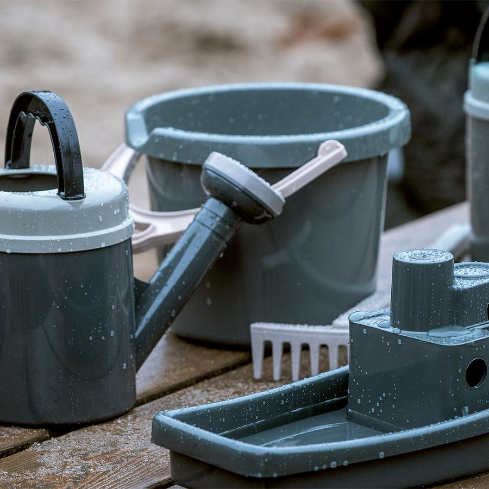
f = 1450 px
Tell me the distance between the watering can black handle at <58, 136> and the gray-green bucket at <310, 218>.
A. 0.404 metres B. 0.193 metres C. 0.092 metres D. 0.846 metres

B

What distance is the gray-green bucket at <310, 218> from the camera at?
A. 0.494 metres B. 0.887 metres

B

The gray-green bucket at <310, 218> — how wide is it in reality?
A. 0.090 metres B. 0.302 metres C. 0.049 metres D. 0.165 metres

D

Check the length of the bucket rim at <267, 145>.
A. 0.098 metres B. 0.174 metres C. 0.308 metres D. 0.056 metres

B

